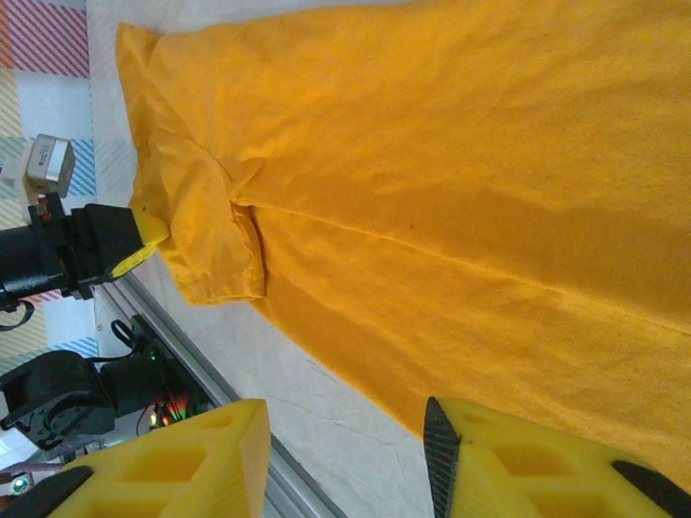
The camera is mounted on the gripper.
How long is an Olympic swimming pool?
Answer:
50 metres
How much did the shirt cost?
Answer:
I can't tell the price of the shirt from the photo.
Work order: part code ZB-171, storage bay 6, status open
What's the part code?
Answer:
ZB-171
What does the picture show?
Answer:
It shows a robot's view of an orange garment laid on a pale surface, with yellow gripper fingers at the bottom edge and another gripper at the left.
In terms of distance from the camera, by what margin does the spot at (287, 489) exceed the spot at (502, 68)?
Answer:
0.182 metres
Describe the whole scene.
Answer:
An orange shirt with visible seams and a short sleeve lies on a whitish surface. A black robot arm with a yellow-tipped gripper reaches the cloth from the left, and two yellow fingers stick up from the bottom edge. A metal rail runs diagonally across the lower left, and colourful patterned fabric shows at the far left.
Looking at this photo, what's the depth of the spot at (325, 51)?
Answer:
0.231 metres
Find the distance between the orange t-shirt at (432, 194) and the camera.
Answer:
0.199 metres
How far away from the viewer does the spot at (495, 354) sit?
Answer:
0.189 metres
